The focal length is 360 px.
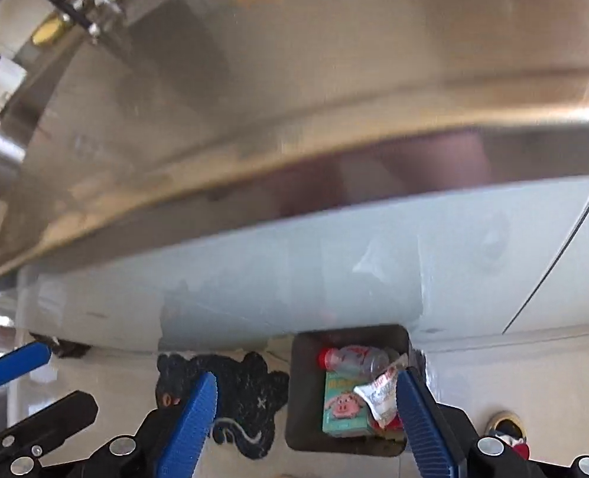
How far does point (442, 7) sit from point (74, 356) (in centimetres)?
177.8

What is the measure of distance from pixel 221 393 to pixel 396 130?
1.05 m

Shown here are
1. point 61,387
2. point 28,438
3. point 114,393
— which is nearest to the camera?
point 28,438

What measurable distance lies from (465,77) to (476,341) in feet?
2.64

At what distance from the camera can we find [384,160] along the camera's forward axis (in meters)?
0.11

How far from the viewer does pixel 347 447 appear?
0.49 m

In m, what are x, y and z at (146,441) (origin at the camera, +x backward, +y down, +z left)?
(-0.072, 0.047, 0.036)

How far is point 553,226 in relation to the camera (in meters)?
0.20

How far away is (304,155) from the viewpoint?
0.12 m

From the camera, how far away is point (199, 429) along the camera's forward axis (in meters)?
0.09

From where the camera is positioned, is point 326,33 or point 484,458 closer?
point 484,458

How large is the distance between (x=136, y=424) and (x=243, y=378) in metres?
0.54

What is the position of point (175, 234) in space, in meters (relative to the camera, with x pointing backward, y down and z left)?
(-0.168, -0.003, 0.057)

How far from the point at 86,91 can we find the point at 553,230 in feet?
1.23

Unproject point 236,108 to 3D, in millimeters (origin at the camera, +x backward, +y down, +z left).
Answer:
(-143, -54, 24)

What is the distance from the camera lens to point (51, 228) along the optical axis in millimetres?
191

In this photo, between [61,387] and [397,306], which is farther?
[61,387]

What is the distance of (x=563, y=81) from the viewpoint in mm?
86

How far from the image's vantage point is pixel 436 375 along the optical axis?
767mm

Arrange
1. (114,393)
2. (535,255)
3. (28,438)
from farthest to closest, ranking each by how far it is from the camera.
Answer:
1. (114,393)
2. (535,255)
3. (28,438)

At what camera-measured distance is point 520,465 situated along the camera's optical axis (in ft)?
0.19

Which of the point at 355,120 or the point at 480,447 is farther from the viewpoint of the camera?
the point at 355,120

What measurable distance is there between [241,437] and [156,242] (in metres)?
0.94
